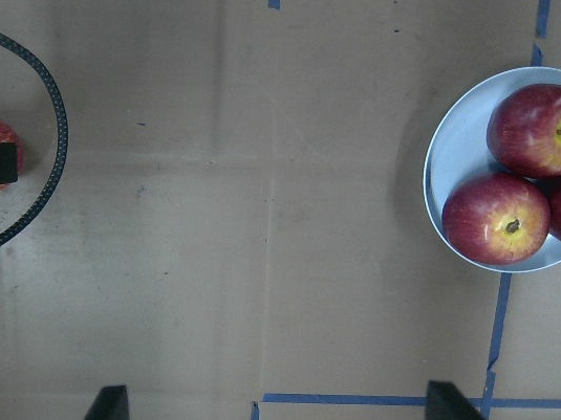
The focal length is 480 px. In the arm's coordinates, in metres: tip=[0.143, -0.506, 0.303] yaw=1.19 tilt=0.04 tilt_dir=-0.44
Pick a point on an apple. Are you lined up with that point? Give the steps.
Apple: at (495, 217)
Spot straight below the gripper: (252, 237)
Error right in the picture ≈ 0.193 m
Error up in the picture ≈ 0.027 m
Picture right, in the arm's axes = (cos(yaw), sin(yaw)) = (cos(1.19), sin(1.19)) = (0.372, 0.928)
Picture up, in the arm's axes = (-sin(yaw), cos(yaw)) = (-0.928, 0.372)
Move = error right × picture right + error up × picture up = 0.193 × (0.372, 0.928) + 0.027 × (-0.928, 0.372) = (0.047, 0.189) m
Target = tip + move = (0.143, -0.506) + (0.047, 0.189) = (0.190, -0.317) m
Distance to move = √(0.047² + 0.189²) = 0.195 m
Lined up (within 0.02 m)? 0.195 ≥ 0.02, so no
